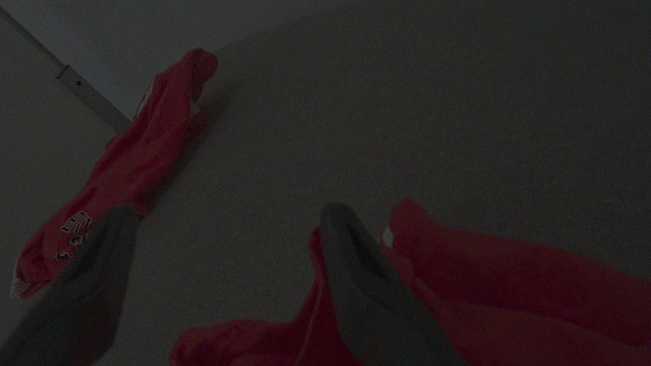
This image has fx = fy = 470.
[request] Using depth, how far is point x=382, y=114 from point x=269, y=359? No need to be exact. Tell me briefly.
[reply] 17 cm or so.
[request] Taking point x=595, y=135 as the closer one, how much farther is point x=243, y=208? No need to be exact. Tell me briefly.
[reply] 9 cm more distance.
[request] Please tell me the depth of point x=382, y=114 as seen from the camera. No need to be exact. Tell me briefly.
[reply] Approximately 27 cm.
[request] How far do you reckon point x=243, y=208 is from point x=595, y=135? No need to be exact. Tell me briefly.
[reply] I'd say 18 cm.
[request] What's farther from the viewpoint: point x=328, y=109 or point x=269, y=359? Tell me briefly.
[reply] It would be point x=328, y=109.
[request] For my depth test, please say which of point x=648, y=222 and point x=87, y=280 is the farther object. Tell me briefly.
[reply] The farther one is point x=648, y=222.
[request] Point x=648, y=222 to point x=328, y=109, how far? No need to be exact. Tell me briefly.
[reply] About 18 cm apart.
